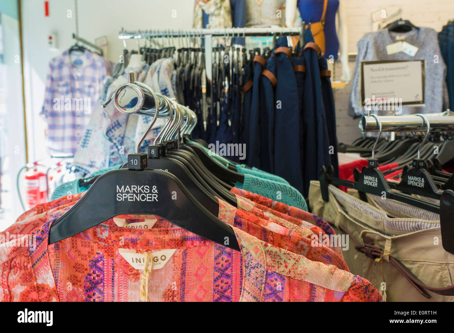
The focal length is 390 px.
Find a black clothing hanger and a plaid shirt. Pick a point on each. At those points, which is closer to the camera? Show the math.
Black clothing hanger: pixel (155, 205), depth: about 92.2 cm
Plaid shirt: pixel (71, 98), depth: about 272.3 cm
Comparison: 92.2 < 272.3
Closer: black clothing hanger
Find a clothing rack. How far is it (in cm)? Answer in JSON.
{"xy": [212, 34], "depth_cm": 211.2}
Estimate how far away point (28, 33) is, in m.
3.199
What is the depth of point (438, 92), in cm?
271.7
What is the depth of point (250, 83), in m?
2.023
